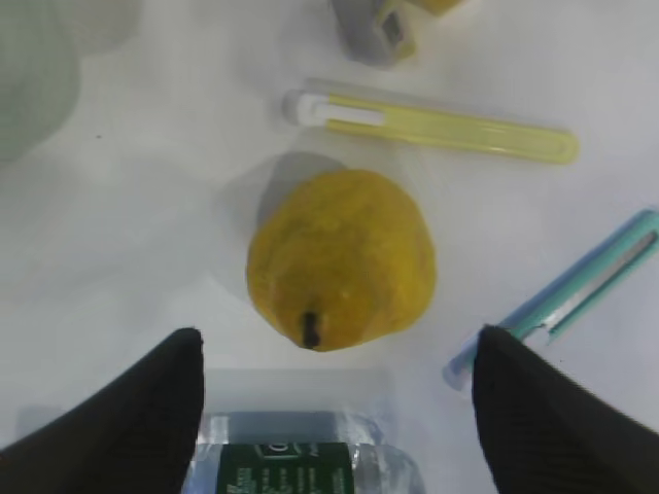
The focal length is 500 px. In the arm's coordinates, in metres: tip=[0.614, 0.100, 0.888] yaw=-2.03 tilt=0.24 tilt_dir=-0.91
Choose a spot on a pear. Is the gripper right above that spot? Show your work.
Pear: at (341, 260)
Going straight down, the gripper lands at: (329, 328)
Offset right in the image ≈ 0.005 m
Offset up in the image ≈ 0.017 m
Image right, in the arm's axes = (cos(yaw), sin(yaw)) = (cos(-2.03), sin(-2.03)) = (-0.443, -0.896)
Image up, in the arm's axes = (-sin(yaw), cos(yaw)) = (0.896, -0.443)
Move = offset right × image right + offset up × image up = 0.005 × (-0.443, -0.896) + 0.017 × (0.896, -0.443) = (0.013, -0.012) m
Goal = tip + move = (0.614, 0.100) + (0.013, -0.012) = (0.627, 0.088) m
Distance to move = √(0.013² + (-0.012)²) = 0.018 m
Lined up (within 0.02 m)? 0.018 < 0.02, so yes
